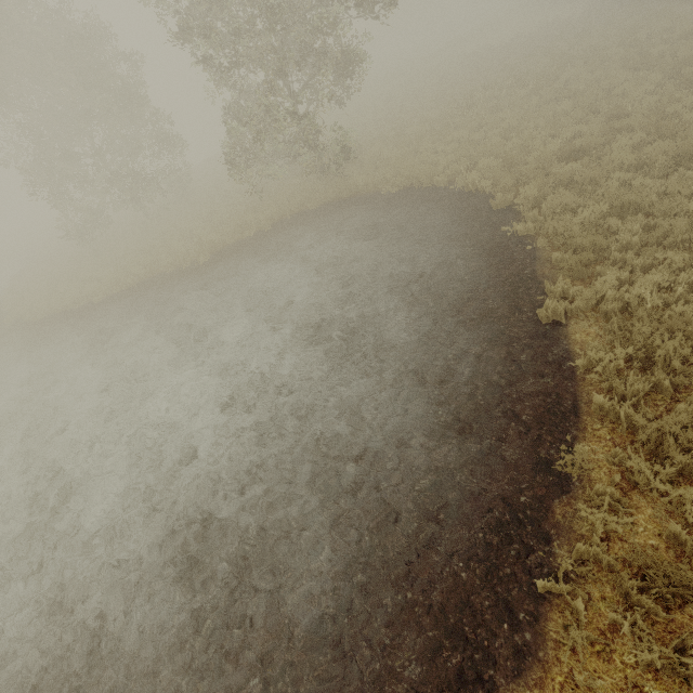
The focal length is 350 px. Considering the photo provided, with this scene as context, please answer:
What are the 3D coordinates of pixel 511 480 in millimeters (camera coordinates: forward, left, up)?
(4641, -2212, -1791)

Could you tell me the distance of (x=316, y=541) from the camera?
4969mm

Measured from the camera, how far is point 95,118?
62.5 feet

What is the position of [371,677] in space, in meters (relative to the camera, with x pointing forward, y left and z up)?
(3.72, -0.27, -3.55)

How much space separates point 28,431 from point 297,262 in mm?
9427

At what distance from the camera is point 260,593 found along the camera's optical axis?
473 cm

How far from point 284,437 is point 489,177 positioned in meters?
9.90

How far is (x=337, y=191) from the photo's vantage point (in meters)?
14.9

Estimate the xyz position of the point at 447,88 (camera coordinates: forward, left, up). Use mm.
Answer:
(20797, -6077, 15500)

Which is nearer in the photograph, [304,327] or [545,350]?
[545,350]

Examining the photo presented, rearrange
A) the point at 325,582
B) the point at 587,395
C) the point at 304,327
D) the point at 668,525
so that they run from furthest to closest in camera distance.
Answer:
the point at 304,327 > the point at 587,395 > the point at 325,582 > the point at 668,525

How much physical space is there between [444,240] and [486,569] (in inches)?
313

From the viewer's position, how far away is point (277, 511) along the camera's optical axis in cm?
553

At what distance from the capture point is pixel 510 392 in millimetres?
5582

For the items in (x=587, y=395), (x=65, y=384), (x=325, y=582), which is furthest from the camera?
(x=65, y=384)

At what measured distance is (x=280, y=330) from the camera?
9.29m

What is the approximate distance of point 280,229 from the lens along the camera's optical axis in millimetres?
14836

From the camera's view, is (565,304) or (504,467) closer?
(504,467)

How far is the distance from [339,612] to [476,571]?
174 cm

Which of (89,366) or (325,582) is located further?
(89,366)

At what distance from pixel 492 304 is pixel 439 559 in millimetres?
4900

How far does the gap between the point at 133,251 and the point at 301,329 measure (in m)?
14.6

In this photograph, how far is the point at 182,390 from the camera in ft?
29.2
